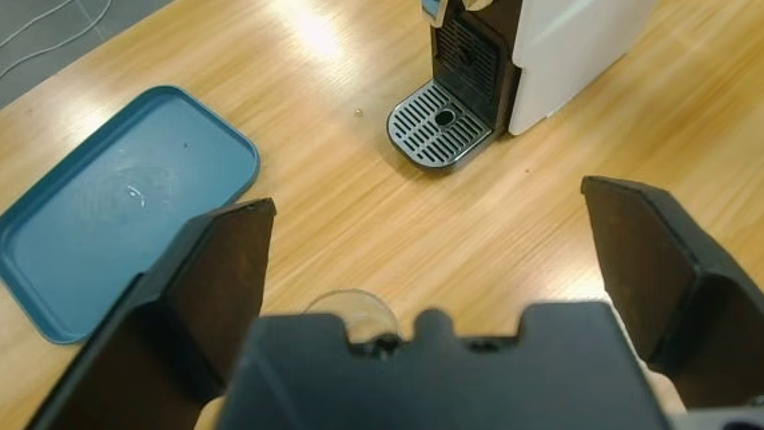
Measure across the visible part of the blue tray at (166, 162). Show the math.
Real size ≈ 24.2 cm
Edge pixels: (17, 300), (216, 116)
Size in the image = √((216 − 17)² + (300 − 116)²) = 271 px
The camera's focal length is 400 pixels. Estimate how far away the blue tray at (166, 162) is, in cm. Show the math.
Distance = focal length × real size / size in the image = 400 × 24.2 / 271 = 35.7 cm
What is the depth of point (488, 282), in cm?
33.9
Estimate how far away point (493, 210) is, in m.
0.363
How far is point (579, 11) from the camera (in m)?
0.278
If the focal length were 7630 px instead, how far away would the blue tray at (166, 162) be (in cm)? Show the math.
Distance = focal length × real size / size in the image = 7630 × 24.2 / 271 = 681.4 cm
